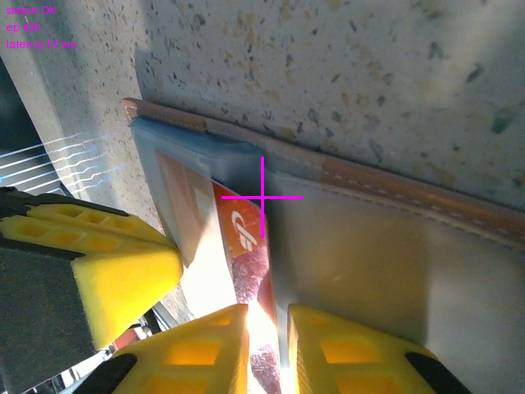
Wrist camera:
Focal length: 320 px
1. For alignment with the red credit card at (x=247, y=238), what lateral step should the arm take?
6 mm left
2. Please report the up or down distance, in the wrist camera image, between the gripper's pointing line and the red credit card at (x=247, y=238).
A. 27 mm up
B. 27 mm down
A
